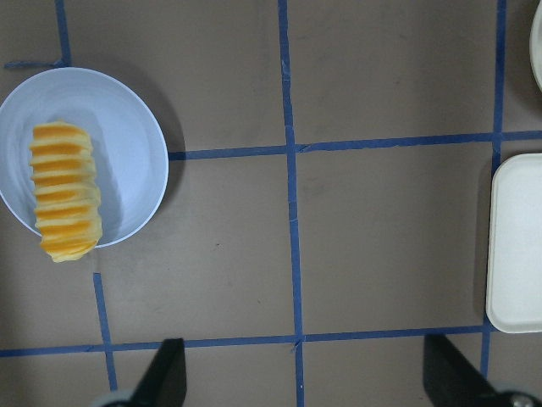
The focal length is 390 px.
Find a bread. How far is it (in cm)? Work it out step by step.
Pixel: (66, 192)
Edges: (60, 121), (72, 259)
Size in pixels = sqrt((72 - 60)^2 + (259 - 121)^2) = 139 px
Real size ≈ 15.0 cm
Distance = focal length * real size / size in pixels = 390 * 15.0 / 139 = 42.1 cm
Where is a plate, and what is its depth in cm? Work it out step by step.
Pixel: (514, 262)
Edges: (514, 157), (514, 332)
Size in pixels = 332 - 157 = 175 px
Real size ≈ 22.4 cm
Distance = focal length * real size / size in pixels = 390 * 22.4 / 175 = 49.9 cm
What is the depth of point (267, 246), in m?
0.479
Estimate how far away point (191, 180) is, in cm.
46.5
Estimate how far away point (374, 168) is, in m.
0.460
